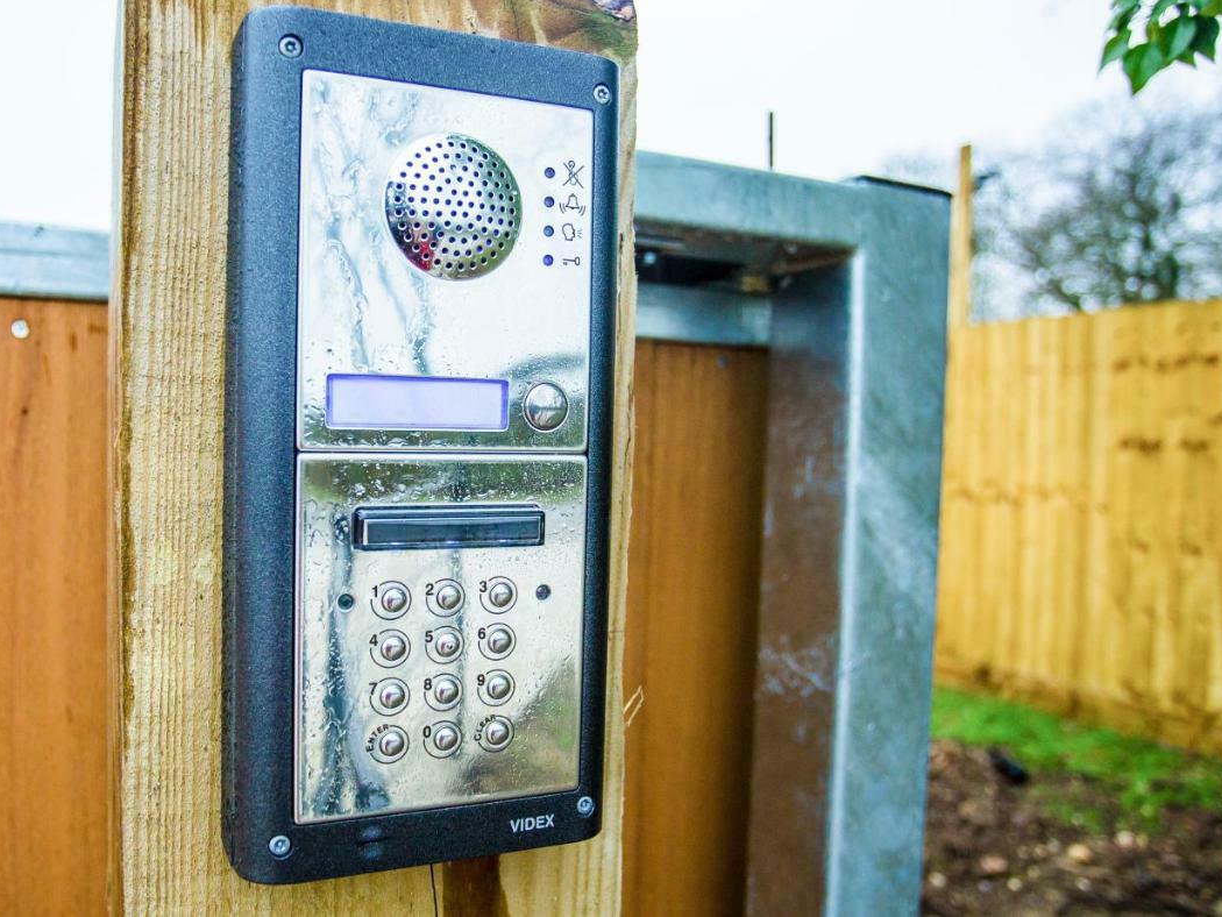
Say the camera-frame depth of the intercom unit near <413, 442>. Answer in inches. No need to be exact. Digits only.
15
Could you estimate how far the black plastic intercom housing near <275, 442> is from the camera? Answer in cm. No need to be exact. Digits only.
37
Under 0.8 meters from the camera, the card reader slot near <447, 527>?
yes
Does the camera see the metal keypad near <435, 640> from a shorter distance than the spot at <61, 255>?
yes
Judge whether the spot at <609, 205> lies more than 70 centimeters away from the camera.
no
